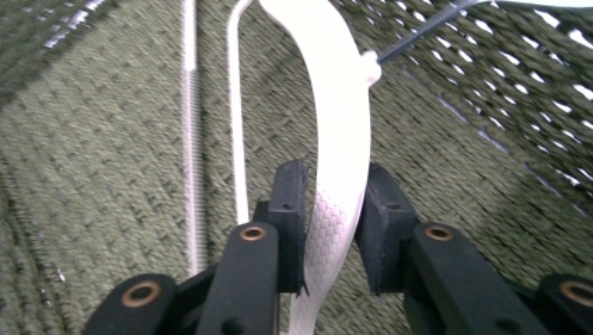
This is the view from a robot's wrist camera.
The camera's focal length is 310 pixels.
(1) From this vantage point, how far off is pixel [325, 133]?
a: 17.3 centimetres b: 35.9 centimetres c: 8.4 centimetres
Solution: c
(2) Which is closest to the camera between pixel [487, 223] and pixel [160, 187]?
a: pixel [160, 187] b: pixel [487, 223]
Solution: b
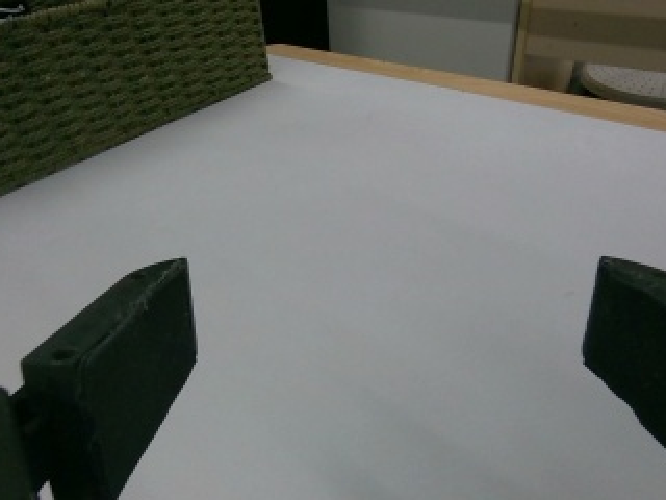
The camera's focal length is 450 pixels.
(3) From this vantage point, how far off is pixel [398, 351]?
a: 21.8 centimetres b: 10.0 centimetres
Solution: a
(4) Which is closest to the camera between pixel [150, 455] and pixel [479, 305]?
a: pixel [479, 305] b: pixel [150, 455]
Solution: b
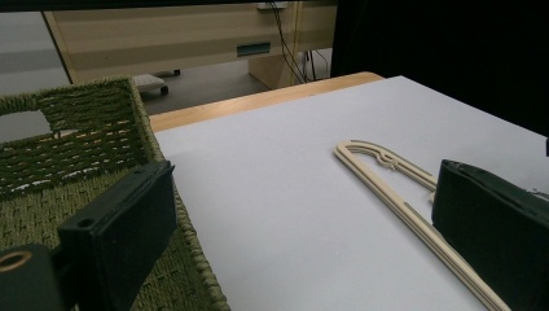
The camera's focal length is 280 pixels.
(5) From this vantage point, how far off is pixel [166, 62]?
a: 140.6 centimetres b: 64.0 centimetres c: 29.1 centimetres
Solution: a
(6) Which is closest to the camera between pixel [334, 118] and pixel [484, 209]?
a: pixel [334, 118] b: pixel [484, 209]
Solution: b
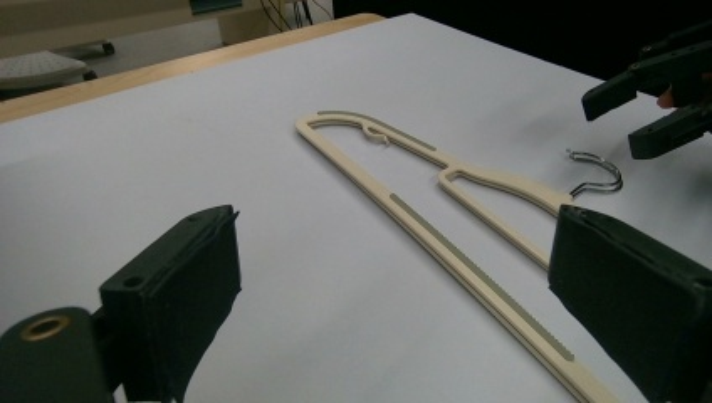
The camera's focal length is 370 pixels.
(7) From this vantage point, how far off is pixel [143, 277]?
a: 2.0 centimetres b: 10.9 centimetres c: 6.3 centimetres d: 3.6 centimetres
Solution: c
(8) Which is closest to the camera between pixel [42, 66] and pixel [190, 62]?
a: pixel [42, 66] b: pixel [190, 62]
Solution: b
